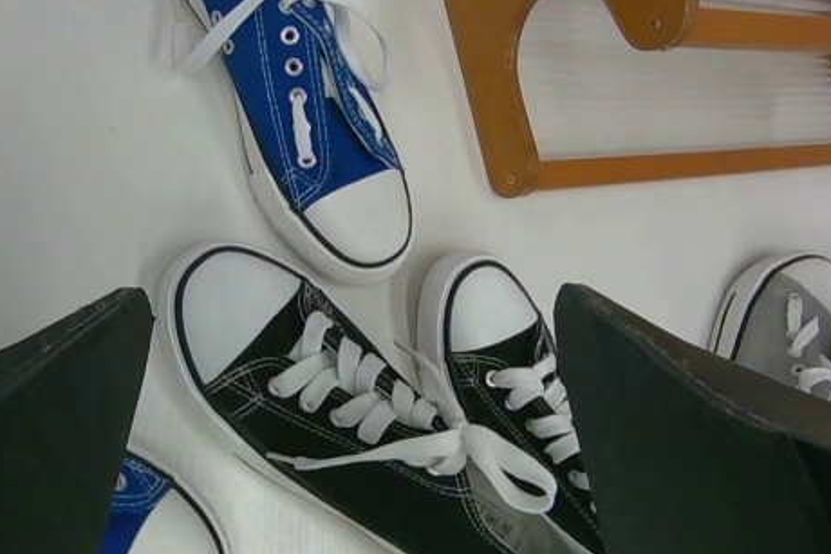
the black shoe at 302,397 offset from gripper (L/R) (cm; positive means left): 2.2
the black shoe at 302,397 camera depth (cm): 33.1
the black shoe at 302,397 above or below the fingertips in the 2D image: below
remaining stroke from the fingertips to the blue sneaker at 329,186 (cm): 17.5
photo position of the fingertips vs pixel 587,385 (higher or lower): higher
